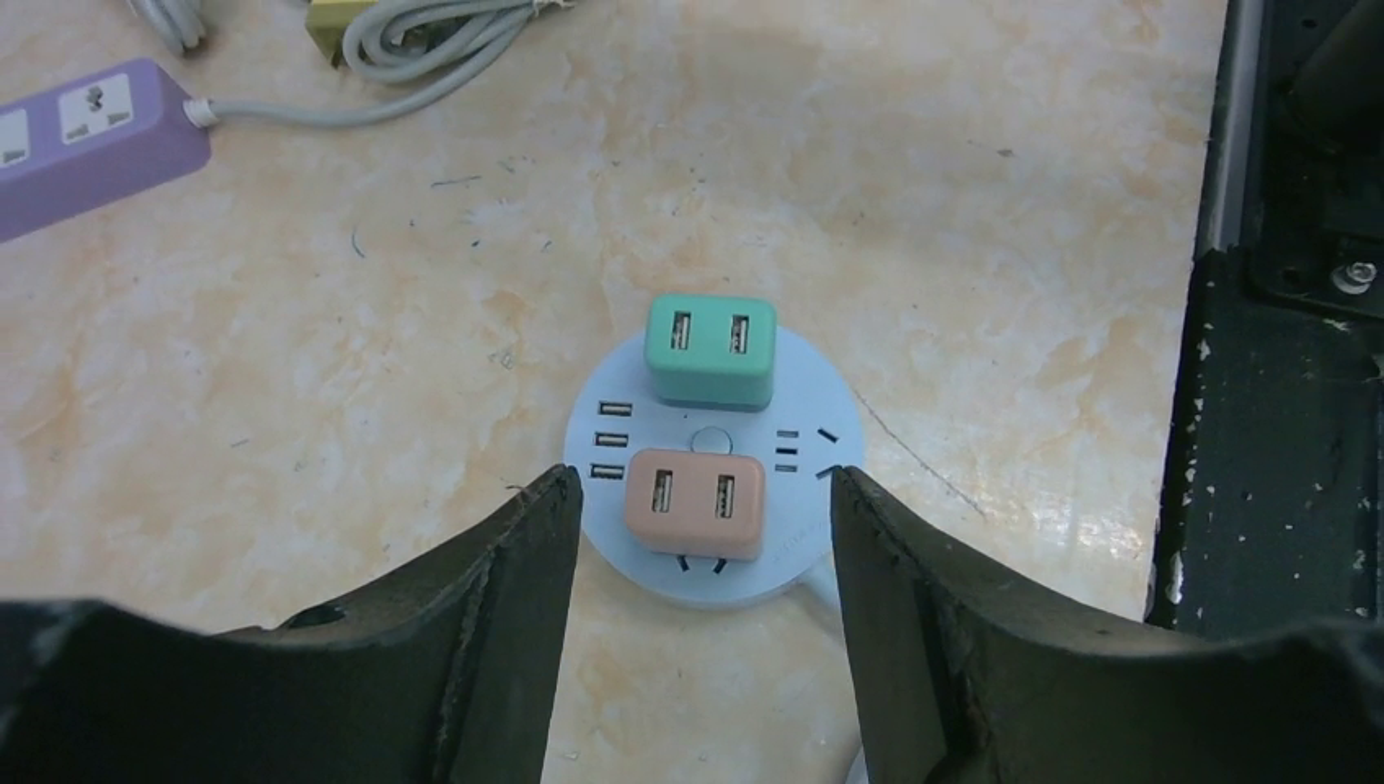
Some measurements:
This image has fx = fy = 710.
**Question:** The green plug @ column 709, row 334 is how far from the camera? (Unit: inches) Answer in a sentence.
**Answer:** In camera coordinates, the green plug @ column 709, row 334 has a depth of 9 inches.

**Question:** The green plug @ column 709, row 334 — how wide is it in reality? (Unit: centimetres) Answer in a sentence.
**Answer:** A gripper closing on the green plug @ column 709, row 334 needs an opening of about 4 centimetres.

